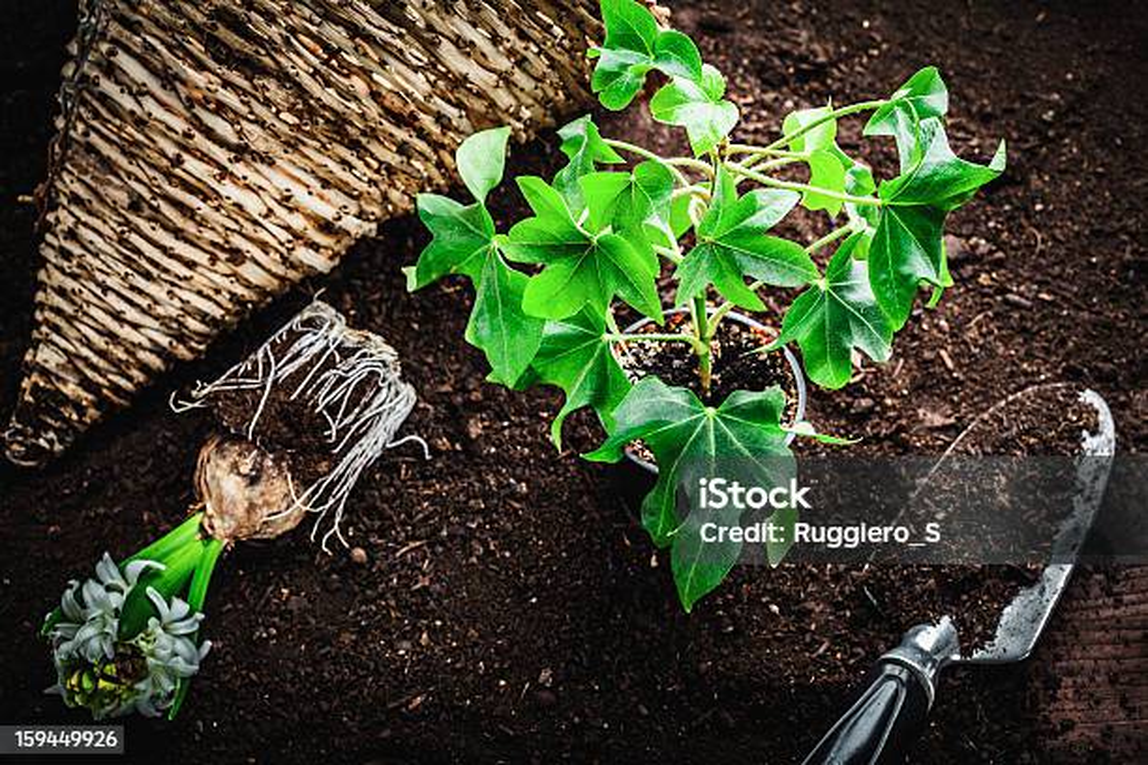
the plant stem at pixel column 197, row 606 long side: 3.8 inches
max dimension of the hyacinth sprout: 9.8 inches
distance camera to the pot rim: 32.4 inches
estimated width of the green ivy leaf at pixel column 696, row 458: 3.6 inches
